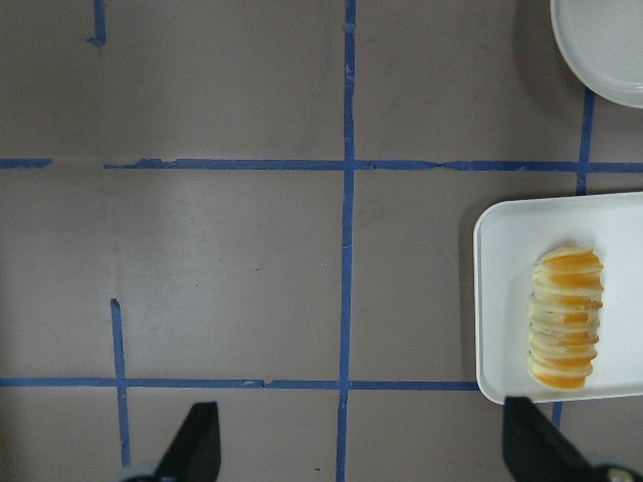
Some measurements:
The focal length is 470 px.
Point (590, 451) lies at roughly 52.5 centimeters from the camera.
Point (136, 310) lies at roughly 49.9 centimeters from the camera.
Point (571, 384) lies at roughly 46.9 centimeters from the camera.
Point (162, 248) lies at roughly 48.7 centimeters from the camera.
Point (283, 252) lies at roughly 48.8 centimeters from the camera.
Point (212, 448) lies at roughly 13.8 centimeters from the camera.
